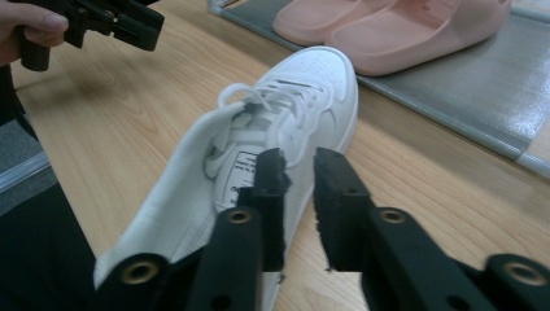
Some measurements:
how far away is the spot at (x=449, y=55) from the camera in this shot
It's about 33 centimetres away.
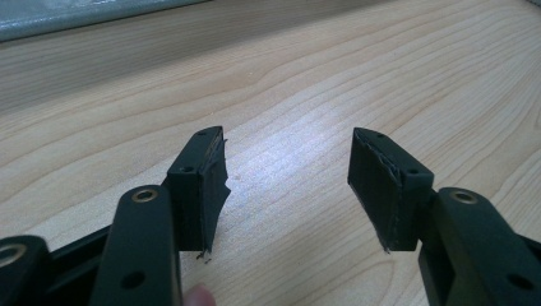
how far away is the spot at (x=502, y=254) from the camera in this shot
It's about 5 centimetres away.
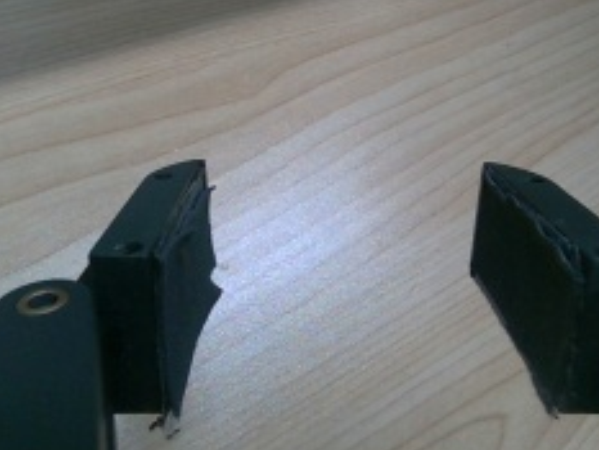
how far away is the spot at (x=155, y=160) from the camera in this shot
It's about 16 centimetres away.
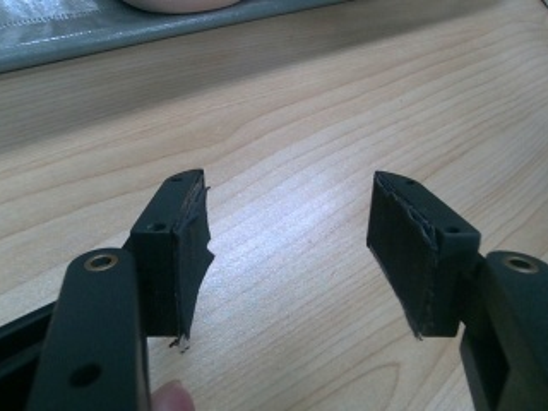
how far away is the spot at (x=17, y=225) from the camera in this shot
It's about 13 centimetres away.
